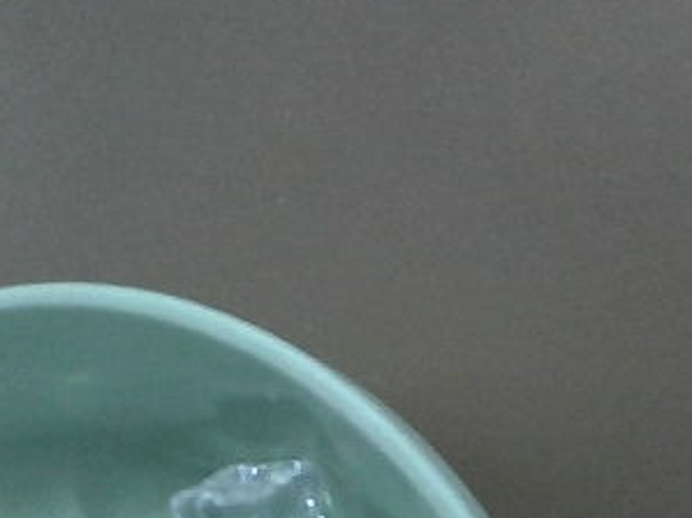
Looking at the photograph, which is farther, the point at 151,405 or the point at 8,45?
the point at 8,45

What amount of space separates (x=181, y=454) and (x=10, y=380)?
33 mm

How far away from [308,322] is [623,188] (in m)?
0.059

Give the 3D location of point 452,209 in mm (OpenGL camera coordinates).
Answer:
(18, 9, -182)

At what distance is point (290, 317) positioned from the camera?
191mm

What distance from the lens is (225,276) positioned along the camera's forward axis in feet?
0.641

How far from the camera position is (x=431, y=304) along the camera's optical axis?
0.183m

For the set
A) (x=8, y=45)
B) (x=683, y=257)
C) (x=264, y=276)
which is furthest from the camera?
(x=8, y=45)

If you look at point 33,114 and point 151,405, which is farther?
point 33,114

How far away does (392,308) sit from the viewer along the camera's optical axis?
0.606 ft

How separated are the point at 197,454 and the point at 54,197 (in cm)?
6.1

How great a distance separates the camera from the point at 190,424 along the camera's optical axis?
17.5 centimetres

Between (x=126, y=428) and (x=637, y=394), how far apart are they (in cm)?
8.3

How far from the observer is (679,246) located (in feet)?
0.556

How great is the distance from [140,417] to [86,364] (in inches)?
0.77

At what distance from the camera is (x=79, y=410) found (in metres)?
0.172

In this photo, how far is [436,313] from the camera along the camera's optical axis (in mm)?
182

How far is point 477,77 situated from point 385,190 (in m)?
0.025

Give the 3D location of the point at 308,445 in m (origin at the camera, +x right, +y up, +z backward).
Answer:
(-0.006, -0.030, -0.173)

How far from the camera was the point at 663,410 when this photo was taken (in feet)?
0.554

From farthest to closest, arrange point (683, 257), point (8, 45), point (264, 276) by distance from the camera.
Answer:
point (8, 45) > point (264, 276) > point (683, 257)

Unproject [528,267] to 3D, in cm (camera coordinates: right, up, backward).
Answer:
(3.1, -0.1, -17.7)
